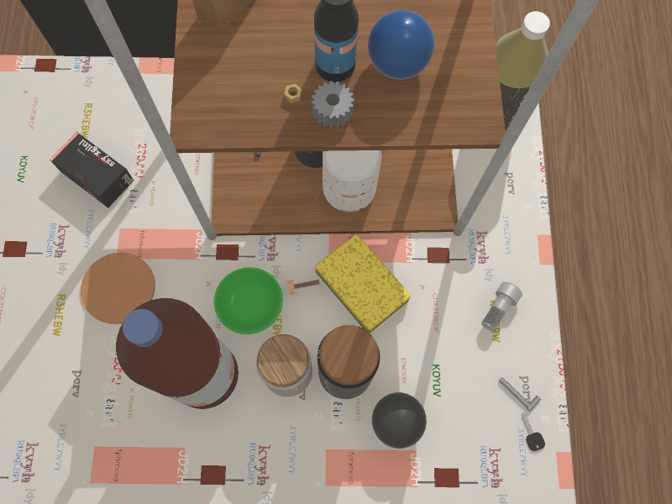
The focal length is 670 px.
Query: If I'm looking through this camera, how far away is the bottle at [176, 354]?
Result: 60.4 cm.
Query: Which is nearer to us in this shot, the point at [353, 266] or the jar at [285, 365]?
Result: The jar at [285, 365].
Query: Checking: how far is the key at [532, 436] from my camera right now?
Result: 83.9 cm.
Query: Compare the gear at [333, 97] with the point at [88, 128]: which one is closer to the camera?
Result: The gear at [333, 97].
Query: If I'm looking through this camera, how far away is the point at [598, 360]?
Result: 165.8 cm.
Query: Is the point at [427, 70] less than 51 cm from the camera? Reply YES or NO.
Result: NO.
